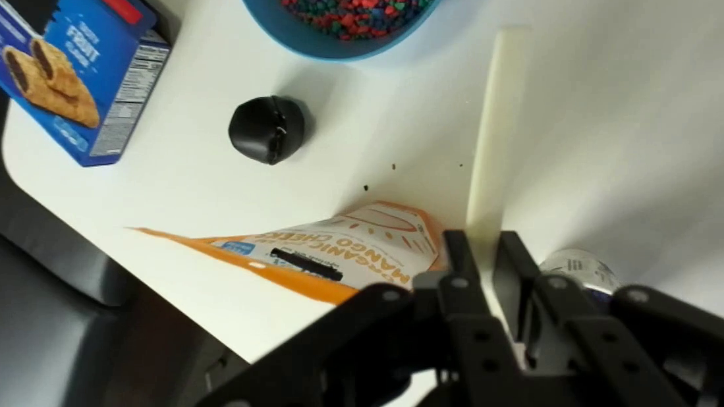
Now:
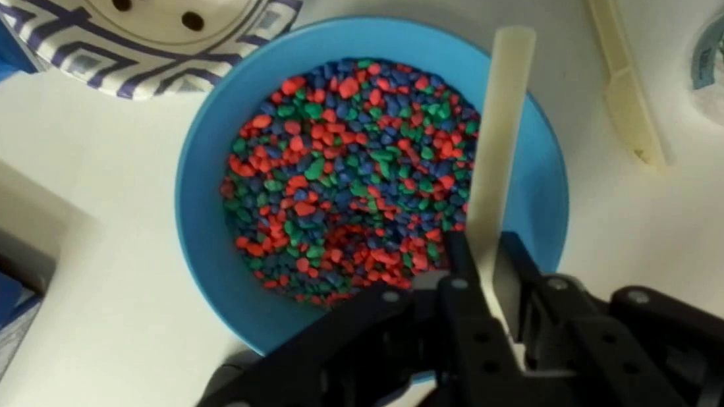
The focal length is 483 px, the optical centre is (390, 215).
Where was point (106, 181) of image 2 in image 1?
out of view
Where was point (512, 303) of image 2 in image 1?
on the gripper
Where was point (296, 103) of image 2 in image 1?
out of view
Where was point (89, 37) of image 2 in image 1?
out of view
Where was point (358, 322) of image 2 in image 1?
on the gripper
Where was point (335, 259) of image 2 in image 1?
out of view
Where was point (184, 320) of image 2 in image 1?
[247, 70]
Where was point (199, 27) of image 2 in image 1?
out of view
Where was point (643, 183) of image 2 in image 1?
out of view
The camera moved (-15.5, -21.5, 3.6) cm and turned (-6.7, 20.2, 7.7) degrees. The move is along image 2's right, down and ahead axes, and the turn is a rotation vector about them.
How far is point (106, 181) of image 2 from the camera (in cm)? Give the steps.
Match in image 1: out of view, so can't triangulate
Estimated depth ≈ 27.5 cm
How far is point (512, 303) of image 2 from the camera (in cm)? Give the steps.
Match in image 1: it moves with the camera, so can't triangulate
Estimated depth ≈ 14.5 cm
